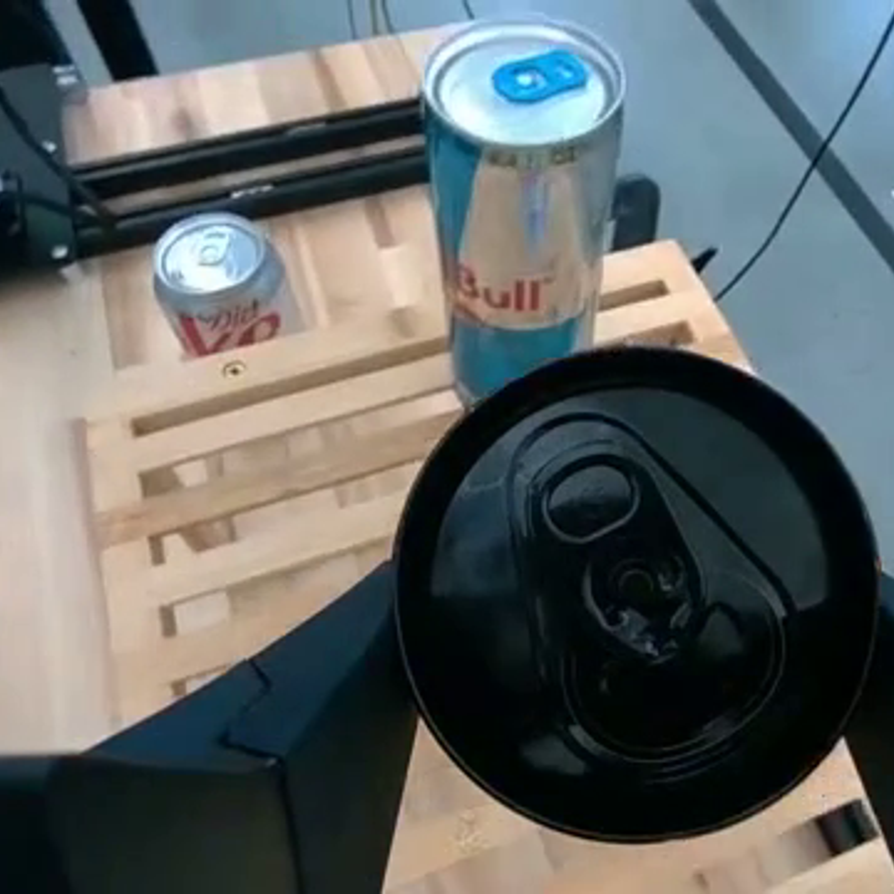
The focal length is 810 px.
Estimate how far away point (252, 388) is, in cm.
31.2
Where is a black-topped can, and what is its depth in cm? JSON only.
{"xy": [634, 589], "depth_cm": 9.2}
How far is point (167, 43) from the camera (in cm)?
195.0
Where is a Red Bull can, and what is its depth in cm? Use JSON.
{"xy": [522, 209], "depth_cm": 21.2}
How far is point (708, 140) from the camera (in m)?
1.921
